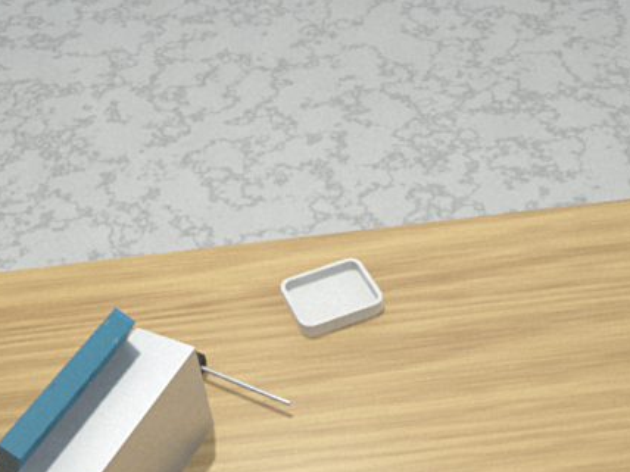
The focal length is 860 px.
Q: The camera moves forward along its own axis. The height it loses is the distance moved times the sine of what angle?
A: 41 degrees
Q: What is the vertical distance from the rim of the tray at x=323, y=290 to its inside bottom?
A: 0.9 centimetres
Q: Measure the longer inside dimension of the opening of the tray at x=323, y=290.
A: 6.4 centimetres
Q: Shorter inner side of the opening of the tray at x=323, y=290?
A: 5.1 centimetres
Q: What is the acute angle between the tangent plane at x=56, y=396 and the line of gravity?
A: 61 degrees
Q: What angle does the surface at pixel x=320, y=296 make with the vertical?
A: 90 degrees
